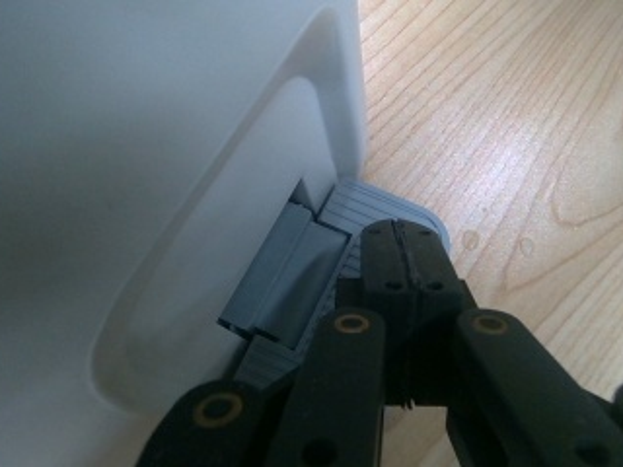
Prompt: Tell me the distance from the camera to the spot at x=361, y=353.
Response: 6.2 cm

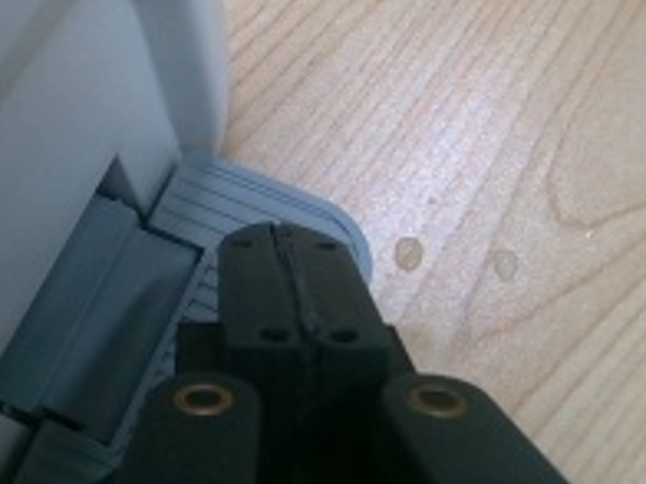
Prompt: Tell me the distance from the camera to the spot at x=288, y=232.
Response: 9.9 cm

